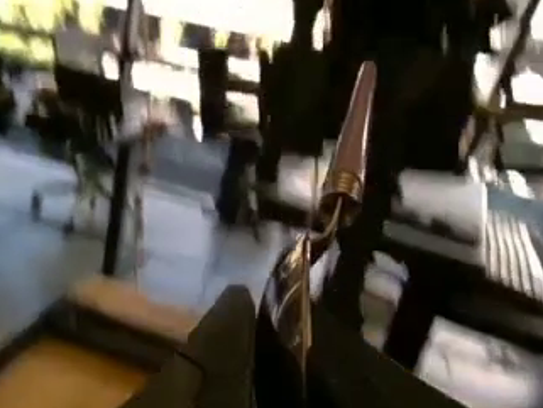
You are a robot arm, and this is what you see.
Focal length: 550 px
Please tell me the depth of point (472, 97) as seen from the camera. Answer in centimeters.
25.5
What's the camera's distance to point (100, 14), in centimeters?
350.1
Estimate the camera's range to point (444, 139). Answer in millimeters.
254
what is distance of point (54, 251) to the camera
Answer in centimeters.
276.4
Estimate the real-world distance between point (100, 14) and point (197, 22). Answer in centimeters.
65.2
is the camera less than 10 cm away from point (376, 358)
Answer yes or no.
Yes.
